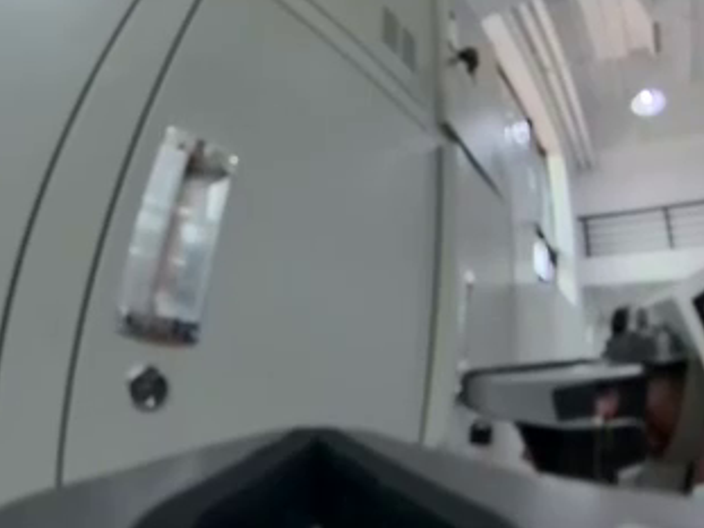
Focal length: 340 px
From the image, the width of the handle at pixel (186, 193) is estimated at 42 millimetres.
